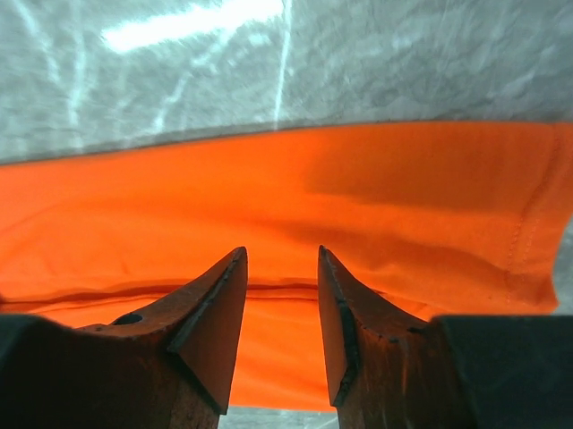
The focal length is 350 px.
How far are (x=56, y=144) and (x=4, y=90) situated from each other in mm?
35

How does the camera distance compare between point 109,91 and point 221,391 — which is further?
point 109,91

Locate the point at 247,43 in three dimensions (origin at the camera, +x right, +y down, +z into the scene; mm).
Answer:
(-20, -73, 150)

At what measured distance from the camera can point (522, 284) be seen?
17.7 centimetres

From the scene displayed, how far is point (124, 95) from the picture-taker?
0.565ft

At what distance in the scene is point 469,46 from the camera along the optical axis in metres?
0.136

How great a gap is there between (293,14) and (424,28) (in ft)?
0.171

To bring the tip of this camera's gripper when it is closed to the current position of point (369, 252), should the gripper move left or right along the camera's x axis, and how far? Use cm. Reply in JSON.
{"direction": "right", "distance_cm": 4.5}

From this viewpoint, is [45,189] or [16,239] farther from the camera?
[16,239]

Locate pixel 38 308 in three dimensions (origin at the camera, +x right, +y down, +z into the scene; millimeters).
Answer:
(-187, 70, 254)

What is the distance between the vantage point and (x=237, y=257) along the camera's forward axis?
0.131 metres

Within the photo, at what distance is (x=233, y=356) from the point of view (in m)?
0.120

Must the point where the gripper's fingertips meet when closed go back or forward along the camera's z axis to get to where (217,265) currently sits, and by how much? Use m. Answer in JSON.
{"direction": "back", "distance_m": 0.028}

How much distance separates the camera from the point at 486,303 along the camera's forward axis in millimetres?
184

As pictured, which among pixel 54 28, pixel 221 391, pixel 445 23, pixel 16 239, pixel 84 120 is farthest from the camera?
pixel 16 239

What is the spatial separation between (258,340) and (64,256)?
0.140 m

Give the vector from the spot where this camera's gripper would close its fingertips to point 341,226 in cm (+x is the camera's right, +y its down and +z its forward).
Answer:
(3.0, -1.1, 3.5)

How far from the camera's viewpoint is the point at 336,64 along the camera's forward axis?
0.148 m

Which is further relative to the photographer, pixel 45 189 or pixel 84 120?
pixel 45 189

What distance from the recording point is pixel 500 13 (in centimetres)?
12.9

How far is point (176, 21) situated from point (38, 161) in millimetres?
121

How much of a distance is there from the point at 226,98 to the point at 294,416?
0.249m

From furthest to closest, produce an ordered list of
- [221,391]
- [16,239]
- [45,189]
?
[16,239] → [45,189] → [221,391]

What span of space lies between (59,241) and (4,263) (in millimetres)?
56

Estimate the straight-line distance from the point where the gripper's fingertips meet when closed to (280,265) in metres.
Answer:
0.053

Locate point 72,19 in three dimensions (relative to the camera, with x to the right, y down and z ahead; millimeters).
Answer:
(-101, -88, 159)

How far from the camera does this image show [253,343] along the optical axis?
23.8cm
